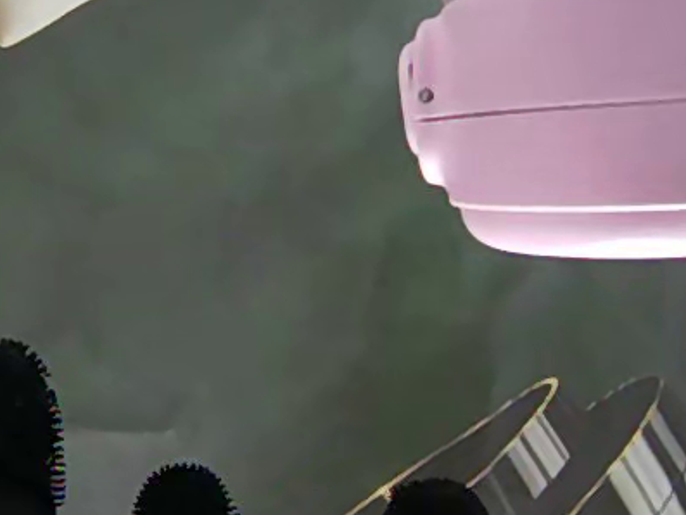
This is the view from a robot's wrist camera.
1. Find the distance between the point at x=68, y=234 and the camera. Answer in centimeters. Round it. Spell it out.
sixty-two centimetres
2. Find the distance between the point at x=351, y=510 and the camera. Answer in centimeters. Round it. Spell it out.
seventy-seven centimetres
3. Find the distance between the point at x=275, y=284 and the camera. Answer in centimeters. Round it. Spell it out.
seventy-four centimetres
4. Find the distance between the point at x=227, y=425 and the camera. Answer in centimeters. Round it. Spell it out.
seventy-one centimetres
